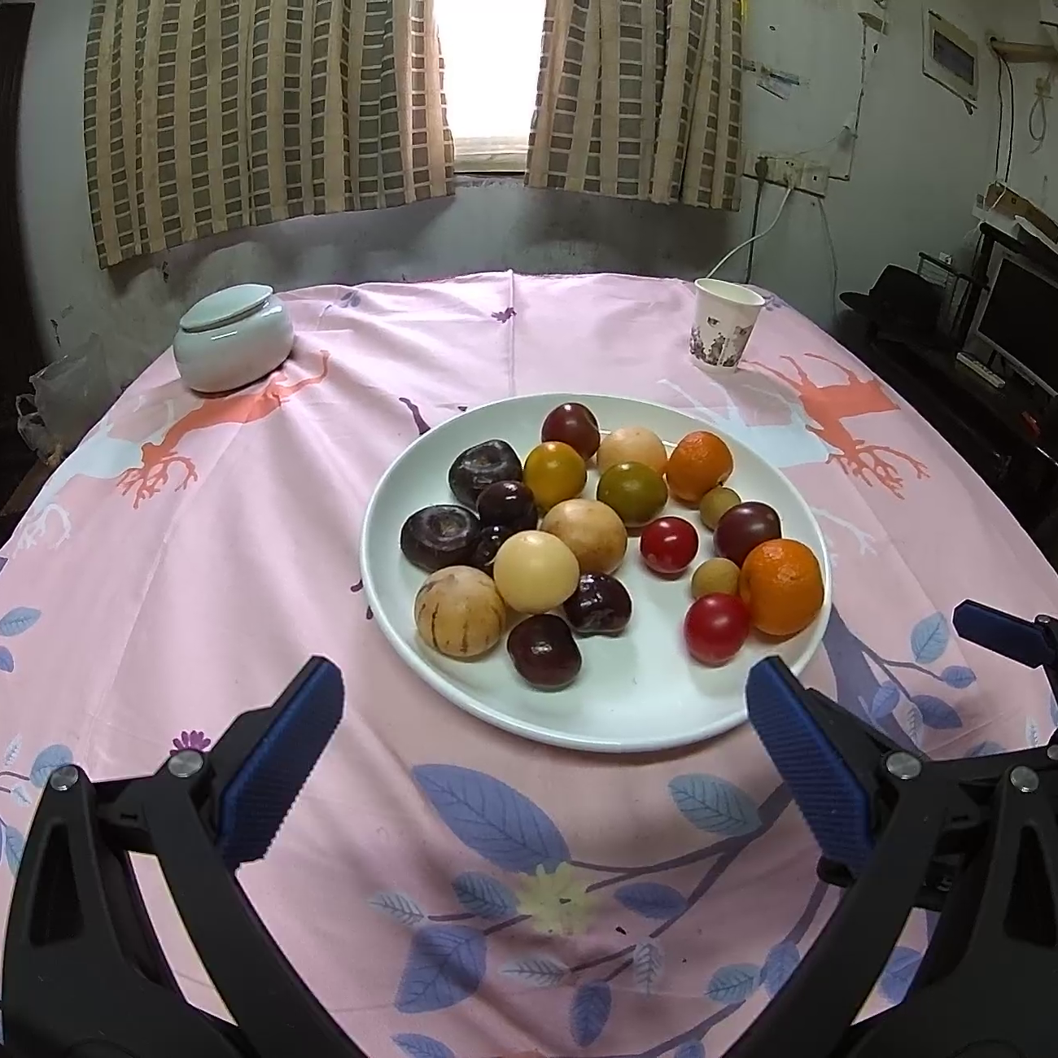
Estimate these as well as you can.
Determine the 3D coordinates of the paper cup in the camera frame, defined as x right, y forward, z up, and express them in centimetres. (17.5, 43.1, 18.3)
Give the position of the pale lidded jar in the camera frame (x right, y forward, z up), in centimetres. (-30.3, 40.1, 17.5)
